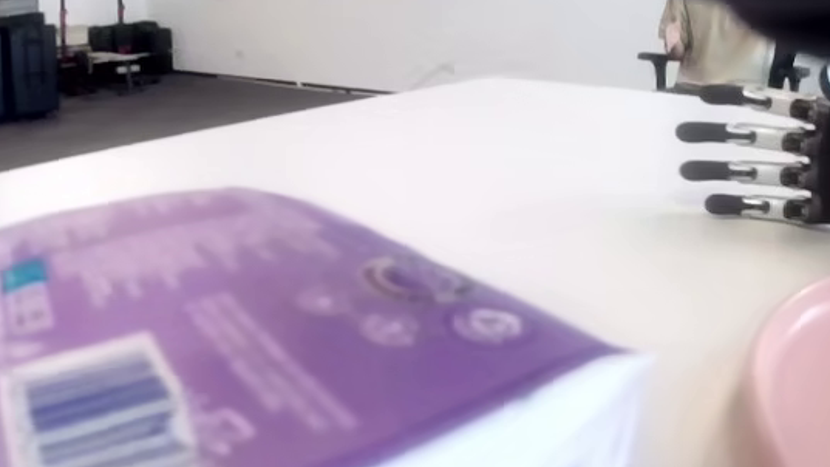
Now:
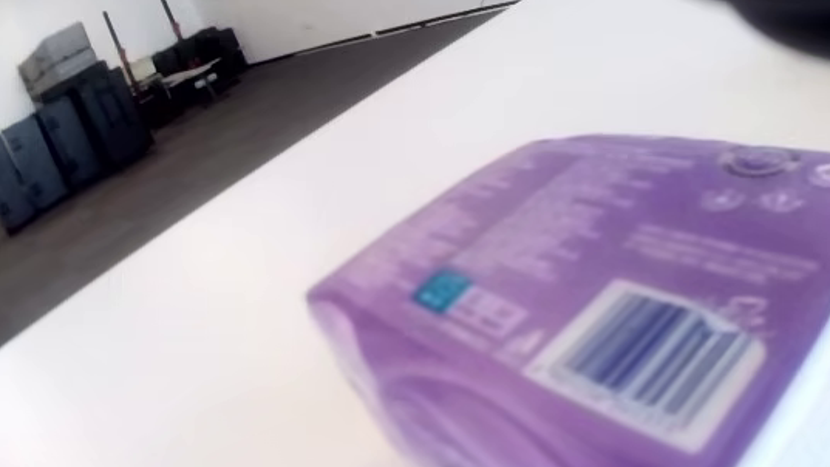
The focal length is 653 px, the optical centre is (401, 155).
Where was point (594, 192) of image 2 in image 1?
[219, 245]
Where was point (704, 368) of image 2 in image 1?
[119, 463]
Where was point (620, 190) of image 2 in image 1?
[241, 253]
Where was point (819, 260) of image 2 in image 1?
[363, 419]
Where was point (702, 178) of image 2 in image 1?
[329, 272]
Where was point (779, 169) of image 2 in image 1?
[428, 295]
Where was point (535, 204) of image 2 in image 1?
[163, 236]
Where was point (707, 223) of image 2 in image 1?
[281, 317]
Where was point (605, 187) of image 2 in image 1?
[233, 245]
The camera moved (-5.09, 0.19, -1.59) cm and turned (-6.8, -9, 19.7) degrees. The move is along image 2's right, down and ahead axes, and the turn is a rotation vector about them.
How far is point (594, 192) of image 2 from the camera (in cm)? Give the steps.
Same point in image 1: (219, 245)
Lens distortion: small
Without the rotation = (219, 245) rotated by (6.8, 9, -19.7) degrees = (352, 204)
Shift in x = 352 - 594 = -242 px
Pixels from centre = 352 - 401 = -49 px
Depth = (focal length × move right - pixels from centre × move ahead) / shift = (653 × (-5.09) - (-49) × (-1.59)) / (-242) = (-3323.77 - 77.91) / (-242) = -3401.68 / (-242) = 14.1 cm
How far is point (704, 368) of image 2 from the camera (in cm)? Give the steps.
Same point in image 1: (119, 463)
Lens distortion: too large to triangulate
Estimated depth ≈ 7.8 cm
